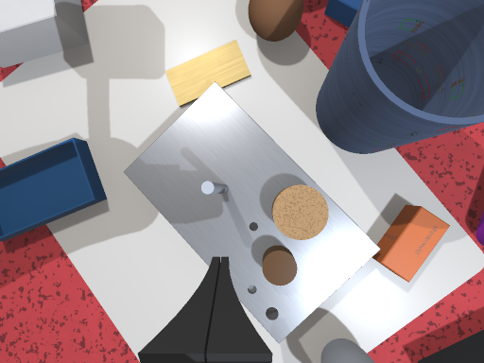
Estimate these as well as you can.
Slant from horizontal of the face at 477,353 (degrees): 90 degrees
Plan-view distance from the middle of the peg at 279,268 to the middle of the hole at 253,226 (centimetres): 3 cm
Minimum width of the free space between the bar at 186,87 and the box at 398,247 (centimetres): 17 cm
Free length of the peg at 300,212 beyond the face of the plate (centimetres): 2 cm
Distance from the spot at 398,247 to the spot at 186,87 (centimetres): 21 cm
